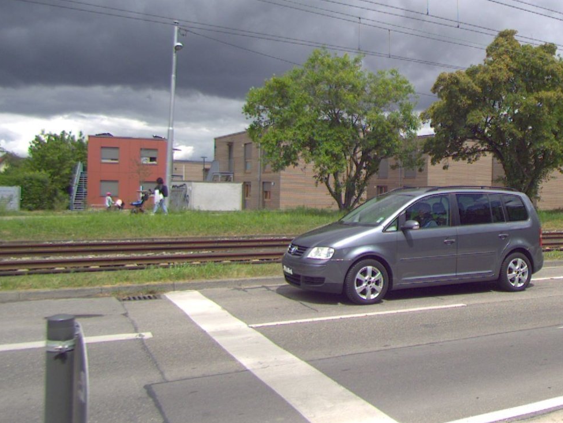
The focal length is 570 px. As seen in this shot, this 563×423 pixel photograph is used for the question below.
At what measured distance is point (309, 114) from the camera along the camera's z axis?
22.4m

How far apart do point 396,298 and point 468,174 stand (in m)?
39.2

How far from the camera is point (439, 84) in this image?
23105 mm

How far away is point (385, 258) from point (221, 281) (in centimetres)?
288

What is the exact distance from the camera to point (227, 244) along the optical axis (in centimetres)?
1558

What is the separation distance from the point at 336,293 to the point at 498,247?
2636 millimetres

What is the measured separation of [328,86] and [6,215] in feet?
39.3

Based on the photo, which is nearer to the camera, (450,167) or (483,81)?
(483,81)

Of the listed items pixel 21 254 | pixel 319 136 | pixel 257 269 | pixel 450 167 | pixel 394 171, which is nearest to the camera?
pixel 257 269

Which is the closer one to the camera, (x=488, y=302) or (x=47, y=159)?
(x=488, y=302)

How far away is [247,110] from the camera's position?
78.9 ft

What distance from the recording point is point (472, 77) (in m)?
23.8

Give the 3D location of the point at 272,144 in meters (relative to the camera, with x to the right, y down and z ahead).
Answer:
(-0.29, -2.48, 22.40)

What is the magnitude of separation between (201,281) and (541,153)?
68.3 feet

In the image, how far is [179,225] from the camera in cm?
1856

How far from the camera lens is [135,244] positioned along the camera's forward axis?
53.7 feet

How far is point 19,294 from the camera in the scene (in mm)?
8667

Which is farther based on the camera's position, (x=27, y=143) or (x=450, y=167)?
(x=27, y=143)

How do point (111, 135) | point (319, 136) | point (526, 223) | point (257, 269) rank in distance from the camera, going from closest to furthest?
point (526, 223)
point (257, 269)
point (319, 136)
point (111, 135)

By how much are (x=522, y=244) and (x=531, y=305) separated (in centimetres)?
180

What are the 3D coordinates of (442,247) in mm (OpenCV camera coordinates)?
(2363, 519, 8130)

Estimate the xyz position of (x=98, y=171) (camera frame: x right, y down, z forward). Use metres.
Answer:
(-15.84, -3.45, 54.40)

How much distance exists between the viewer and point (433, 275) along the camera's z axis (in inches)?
325
